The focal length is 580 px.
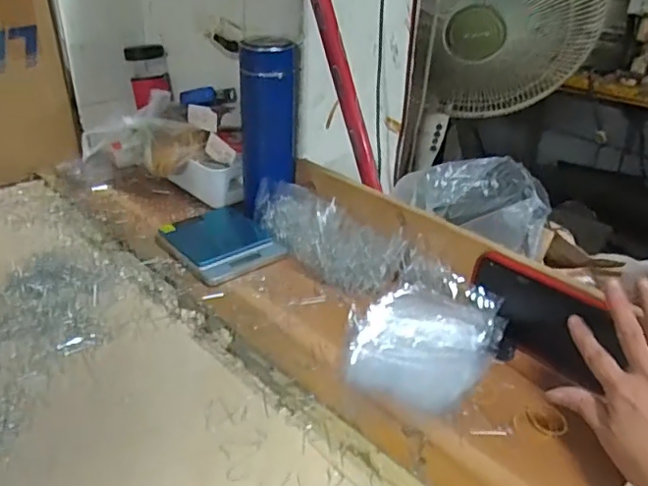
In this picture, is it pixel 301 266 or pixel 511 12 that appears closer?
pixel 301 266

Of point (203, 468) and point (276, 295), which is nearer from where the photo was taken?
point (203, 468)

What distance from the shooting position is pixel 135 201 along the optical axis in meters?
0.778

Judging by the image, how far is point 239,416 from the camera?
18.79 inches

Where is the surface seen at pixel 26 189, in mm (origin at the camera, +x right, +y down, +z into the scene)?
(-404, -72, 796)

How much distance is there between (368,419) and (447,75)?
32.33 inches

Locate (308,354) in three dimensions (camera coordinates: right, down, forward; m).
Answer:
(-0.014, 0.103, 0.537)

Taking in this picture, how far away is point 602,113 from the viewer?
226.6cm

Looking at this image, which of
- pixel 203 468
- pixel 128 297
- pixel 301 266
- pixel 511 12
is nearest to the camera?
pixel 203 468

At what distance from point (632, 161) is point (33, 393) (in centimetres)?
240.6

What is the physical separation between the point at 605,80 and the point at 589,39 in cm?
106.2

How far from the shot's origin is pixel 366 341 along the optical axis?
0.543m

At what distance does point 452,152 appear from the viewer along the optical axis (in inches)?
109.88

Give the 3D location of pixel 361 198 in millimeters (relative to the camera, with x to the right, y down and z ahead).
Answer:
(43, -51, 669)

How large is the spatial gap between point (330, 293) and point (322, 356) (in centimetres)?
10.2

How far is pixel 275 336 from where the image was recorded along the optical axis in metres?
0.561

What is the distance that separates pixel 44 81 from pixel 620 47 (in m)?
1.878

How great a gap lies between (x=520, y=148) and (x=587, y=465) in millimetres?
2438

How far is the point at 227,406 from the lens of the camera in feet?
1.594

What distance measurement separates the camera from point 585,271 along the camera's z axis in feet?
3.568

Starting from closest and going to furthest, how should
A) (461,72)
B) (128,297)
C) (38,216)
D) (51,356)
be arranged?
1. (51,356)
2. (128,297)
3. (38,216)
4. (461,72)

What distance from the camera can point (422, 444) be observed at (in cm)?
46.3

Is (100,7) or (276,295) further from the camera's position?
(100,7)
